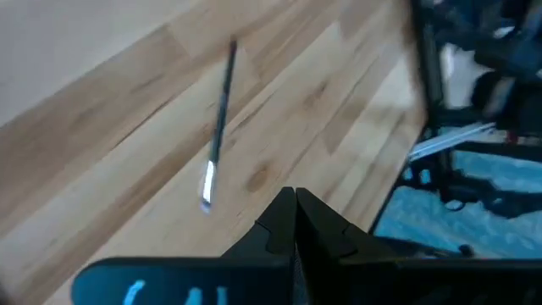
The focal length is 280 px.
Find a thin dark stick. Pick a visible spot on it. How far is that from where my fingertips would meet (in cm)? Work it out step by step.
Where the fingertips would meet: pixel (298, 203), depth ≈ 11.0 cm
Thin dark stick: pixel (209, 180), depth ≈ 23.2 cm
Forward = object depth - fingertip depth = 23.2 - 11.0 = 12.2 cm
Right of the fingertips ≈ -6.4 cm
Down from the fingertips ≈ 0.2 cm
Straight-line distance = √(forward² + right² + down²) = √(12.2² + (-6.4)² + 0.2²) = 13.8 cm
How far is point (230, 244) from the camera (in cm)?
25.8
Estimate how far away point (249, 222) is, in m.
0.27
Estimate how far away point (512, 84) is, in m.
0.23
